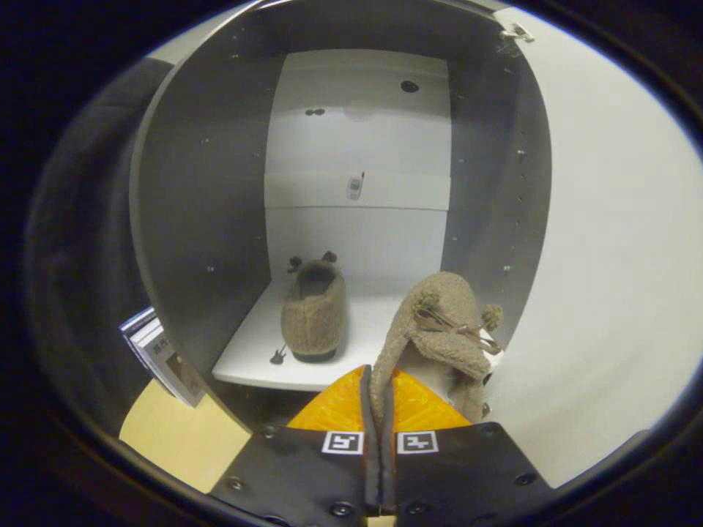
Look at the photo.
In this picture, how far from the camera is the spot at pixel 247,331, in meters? About 0.287 meters
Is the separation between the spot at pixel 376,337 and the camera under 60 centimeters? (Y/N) Y
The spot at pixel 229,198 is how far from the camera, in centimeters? About 28.4 centimeters
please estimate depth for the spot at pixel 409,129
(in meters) About 0.378 meters
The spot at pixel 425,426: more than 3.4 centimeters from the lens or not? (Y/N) Y
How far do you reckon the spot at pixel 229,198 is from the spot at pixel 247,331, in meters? About 0.203 meters
